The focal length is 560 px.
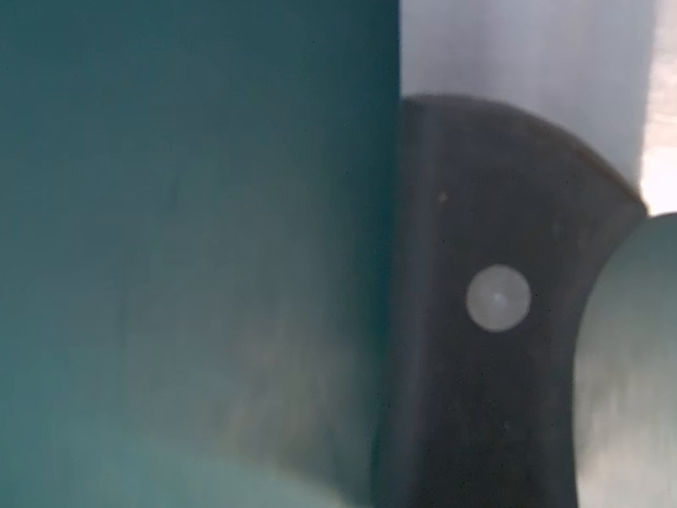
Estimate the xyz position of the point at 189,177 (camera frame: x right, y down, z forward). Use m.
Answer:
(-0.022, -0.011, 0.096)

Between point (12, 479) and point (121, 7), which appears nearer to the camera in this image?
point (121, 7)

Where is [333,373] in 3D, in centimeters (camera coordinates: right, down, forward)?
(0.0, 1.9, 10.4)

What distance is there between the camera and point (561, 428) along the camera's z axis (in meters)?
0.075

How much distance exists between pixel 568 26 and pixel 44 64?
0.076 m

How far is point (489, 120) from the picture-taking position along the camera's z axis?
2.80 inches

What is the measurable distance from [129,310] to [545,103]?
7.5 centimetres

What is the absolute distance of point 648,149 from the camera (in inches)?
2.94

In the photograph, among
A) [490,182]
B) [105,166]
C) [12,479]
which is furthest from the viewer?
[12,479]

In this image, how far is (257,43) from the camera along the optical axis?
86mm

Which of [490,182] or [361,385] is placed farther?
[361,385]

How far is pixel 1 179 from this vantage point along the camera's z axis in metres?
0.102

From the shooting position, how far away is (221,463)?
0.115 m

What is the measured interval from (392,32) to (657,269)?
5.6 centimetres

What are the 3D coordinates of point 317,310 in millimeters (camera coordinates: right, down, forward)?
(-2, 9, 100)

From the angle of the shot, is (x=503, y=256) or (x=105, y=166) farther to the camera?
(x=105, y=166)

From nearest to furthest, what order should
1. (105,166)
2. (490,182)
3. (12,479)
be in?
(490,182) → (105,166) → (12,479)

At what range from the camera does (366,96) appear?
0.278 feet

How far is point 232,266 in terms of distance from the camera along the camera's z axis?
0.327 feet

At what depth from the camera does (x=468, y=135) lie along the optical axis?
72 millimetres

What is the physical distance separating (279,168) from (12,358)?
5.6 centimetres

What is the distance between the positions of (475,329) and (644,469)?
5.5cm

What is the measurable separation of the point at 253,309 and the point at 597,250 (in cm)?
5.7
